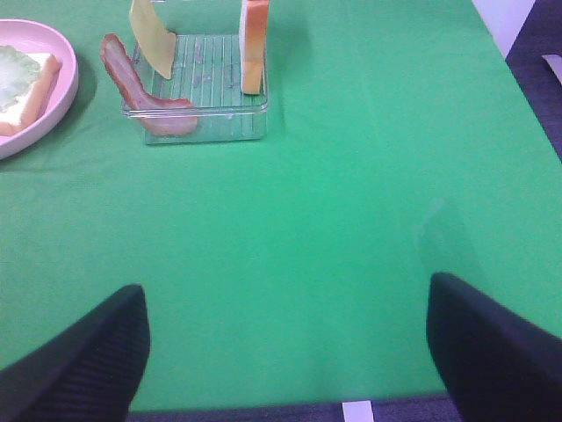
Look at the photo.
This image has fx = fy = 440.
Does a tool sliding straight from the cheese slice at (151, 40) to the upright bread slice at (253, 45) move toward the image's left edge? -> No
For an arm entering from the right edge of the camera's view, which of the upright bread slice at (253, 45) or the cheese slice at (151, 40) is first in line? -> The upright bread slice
